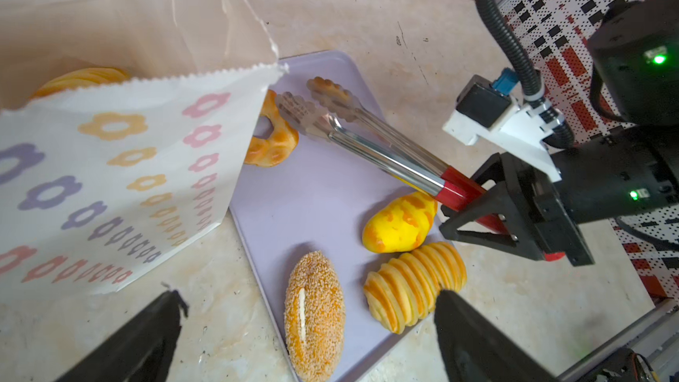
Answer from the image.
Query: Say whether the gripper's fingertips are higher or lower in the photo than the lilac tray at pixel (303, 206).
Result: In the photo, the gripper's fingertips appear lower than the lilac tray at pixel (303, 206).
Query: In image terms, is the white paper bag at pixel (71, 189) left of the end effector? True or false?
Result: true
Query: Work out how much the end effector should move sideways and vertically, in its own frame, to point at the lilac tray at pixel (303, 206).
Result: To center the lilac tray at pixel (303, 206) on the tool axis, the gripper moves 0.2 cm to the left and 12.0 cm down.
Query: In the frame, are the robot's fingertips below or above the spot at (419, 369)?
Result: The robot's fingertips appear above the spot at (419, 369) in the frame.
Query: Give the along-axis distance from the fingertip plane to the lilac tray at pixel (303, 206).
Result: The remaining forward travel before the fingers are even with the lilac tray at pixel (303, 206) is 21.8 cm.
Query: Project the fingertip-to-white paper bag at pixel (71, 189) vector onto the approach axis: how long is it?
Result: Depth-wise, along the approach, the white paper bag at pixel (71, 189) lies in front of the fingers by 0.5 cm.
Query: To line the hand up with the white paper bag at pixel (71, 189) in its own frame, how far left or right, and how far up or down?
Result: The sideways and vertical offset from the gripper's axis to the white paper bag at pixel (71, 189) is 6.9 cm to the left and 4.4 cm up.
